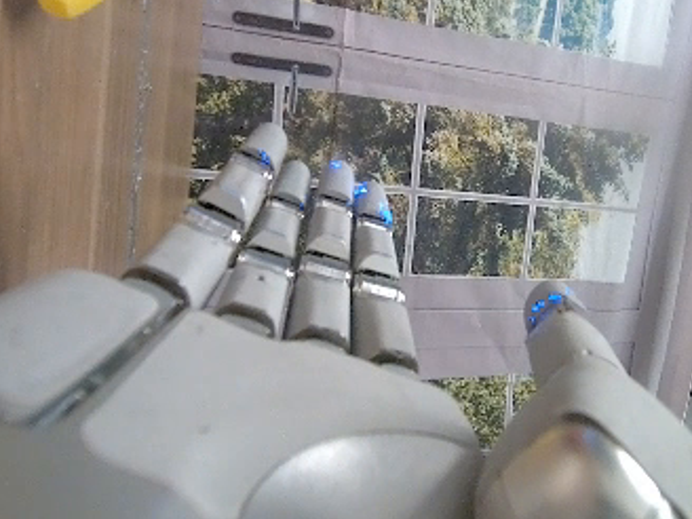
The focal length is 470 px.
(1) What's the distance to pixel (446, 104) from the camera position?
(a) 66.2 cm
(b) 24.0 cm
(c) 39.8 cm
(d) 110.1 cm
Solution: a
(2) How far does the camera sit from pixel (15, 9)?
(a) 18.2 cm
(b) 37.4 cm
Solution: a
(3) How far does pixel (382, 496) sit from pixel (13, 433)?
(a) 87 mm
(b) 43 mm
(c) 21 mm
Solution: b
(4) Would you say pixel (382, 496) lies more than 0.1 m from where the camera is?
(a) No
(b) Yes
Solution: a
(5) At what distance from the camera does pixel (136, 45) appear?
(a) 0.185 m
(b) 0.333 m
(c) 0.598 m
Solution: b
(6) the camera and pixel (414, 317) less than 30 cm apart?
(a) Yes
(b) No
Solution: b
